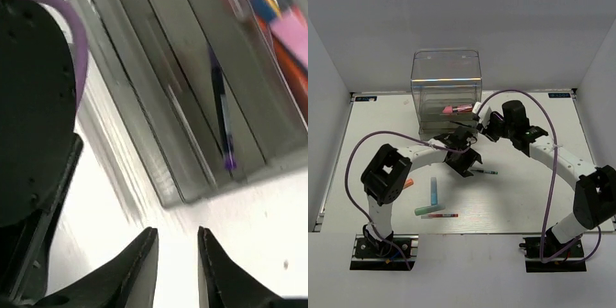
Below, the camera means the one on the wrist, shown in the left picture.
With a tolerance of 4 centimetres, is the gripper pointed at the pink marker near (x=307, y=54)? Yes or no? No
Relative to my fingertips, how far to the side is the drawers near (x=202, y=100) in centimeters? right 1.2
How far forward must the end effector still travel before its fingertips draw level with the pink marker near (x=307, y=54) in centimeters? Just the number. 11.2
How far do I need to slide sideways to line up with the thin purple-tipped pen near (x=220, y=109) in centimeters? right 2.5
How far is the drawers near (x=202, y=100) beyond where the jaws currently end, along the gripper axis in centimeters? Just the number. 15.2
